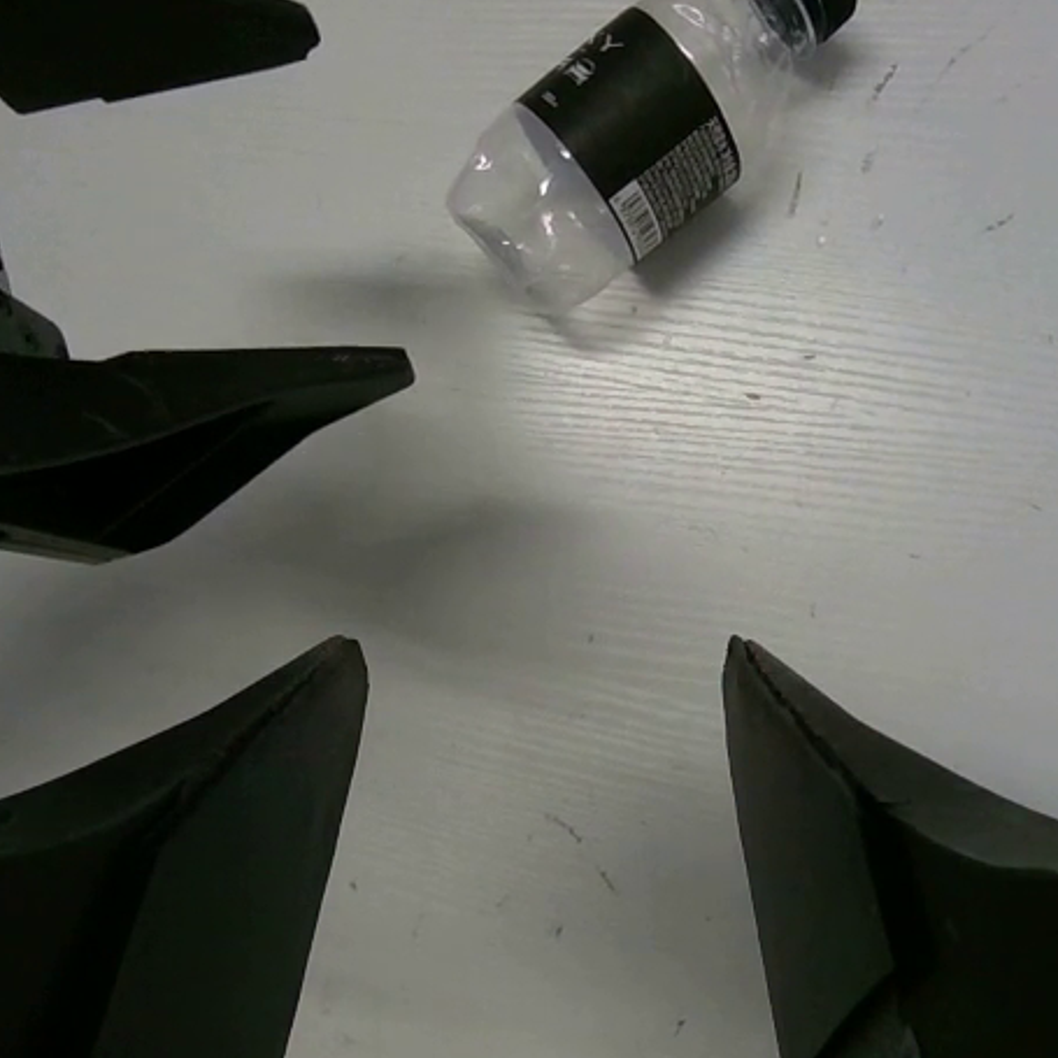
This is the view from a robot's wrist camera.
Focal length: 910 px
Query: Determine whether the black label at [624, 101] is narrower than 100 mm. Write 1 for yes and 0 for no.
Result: 1
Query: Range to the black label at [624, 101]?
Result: 255 mm.
